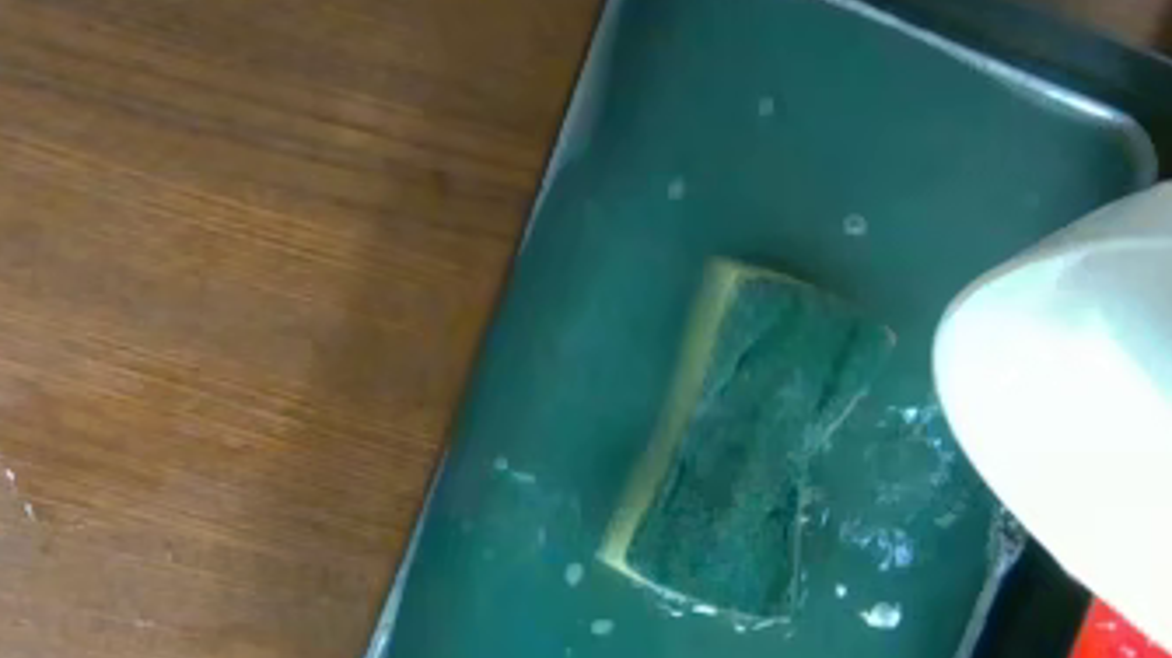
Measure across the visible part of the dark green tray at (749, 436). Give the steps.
Actual span ≈ 17.4 cm
Edge pixels: (486, 337), (1019, 539)
Apparent span = √((1019 − 486)² + (539 − 337)²) = 570 px
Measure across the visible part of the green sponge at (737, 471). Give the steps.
Actual span ≈ 9.6 cm
Edge pixels: (690, 596), (807, 288)
Apparent span = √((807 − 690)² + (596 − 288)²) = 329 px
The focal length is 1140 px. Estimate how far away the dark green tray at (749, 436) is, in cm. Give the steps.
Distance from the camera = focal length × actual span / apparent span = 1140 × 17.4 / 570 = 34.8 cm
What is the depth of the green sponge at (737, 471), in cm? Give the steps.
Distance from the camera = focal length × actual span / apparent span = 1140 × 9.6 / 329 = 33.3 cm
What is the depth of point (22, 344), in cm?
31.7
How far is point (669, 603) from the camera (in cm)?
33.6
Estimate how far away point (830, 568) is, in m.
0.339
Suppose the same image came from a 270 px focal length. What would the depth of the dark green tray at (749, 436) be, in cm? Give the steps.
Distance from the camera = focal length × actual span / apparent span = 270 × 17.4 / 570 = 8.2 cm
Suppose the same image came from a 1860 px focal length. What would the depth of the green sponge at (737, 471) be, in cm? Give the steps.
Distance from the camera = focal length × actual span / apparent span = 1860 × 9.6 / 329 = 54.3 cm
